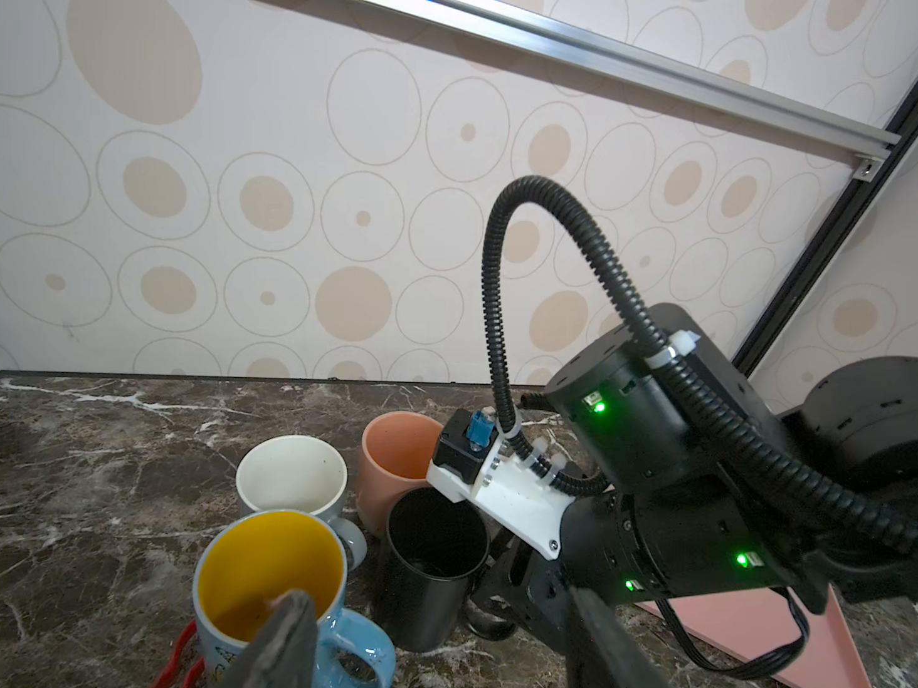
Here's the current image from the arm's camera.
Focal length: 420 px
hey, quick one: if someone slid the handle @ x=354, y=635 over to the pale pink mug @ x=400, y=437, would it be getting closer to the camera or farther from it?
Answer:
Farther
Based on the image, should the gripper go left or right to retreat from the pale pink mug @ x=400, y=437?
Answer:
Right
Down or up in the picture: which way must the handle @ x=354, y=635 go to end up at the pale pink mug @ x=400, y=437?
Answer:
Up
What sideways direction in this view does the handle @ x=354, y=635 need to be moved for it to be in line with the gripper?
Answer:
Right
